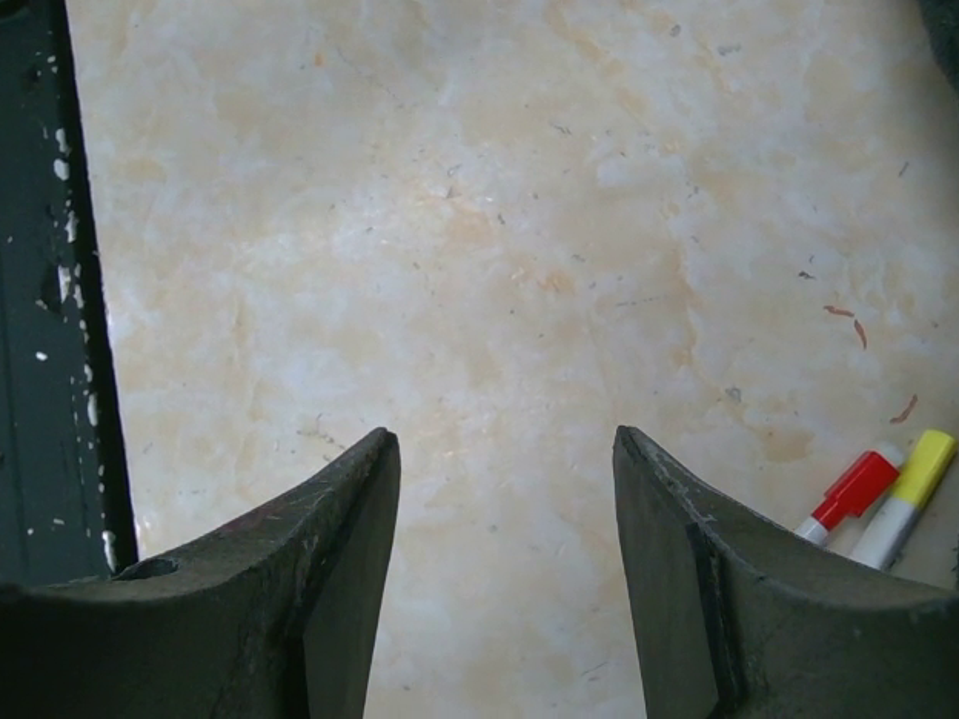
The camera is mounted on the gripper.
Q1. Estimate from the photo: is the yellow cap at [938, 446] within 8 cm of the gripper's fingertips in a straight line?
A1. no

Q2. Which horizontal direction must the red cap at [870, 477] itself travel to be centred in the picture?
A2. left

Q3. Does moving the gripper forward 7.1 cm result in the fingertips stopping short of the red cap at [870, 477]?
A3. no

